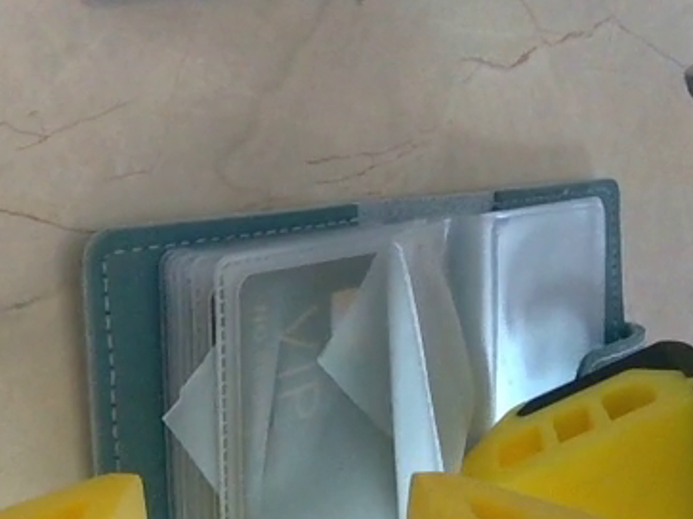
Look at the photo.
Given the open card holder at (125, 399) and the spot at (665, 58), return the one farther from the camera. spot at (665, 58)
